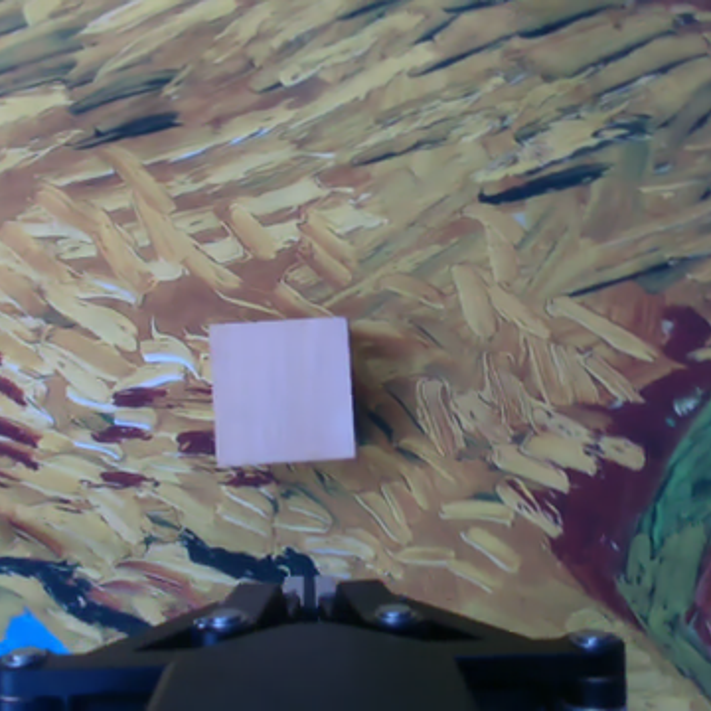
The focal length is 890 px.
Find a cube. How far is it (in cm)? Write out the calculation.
Pixel: (283, 358)
Opposite edges: (278, 322), (286, 460)
Size in pixels = √((286 - 278)² + (460 - 322)²) = 138 px
Physical size ≈ 5.7 cm
Depth = focal length × physical size / size in pixels = 890 × 5.7 / 138 = 36.8 cm
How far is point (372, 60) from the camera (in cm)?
42.8
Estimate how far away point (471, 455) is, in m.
0.431
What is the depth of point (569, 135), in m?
0.431
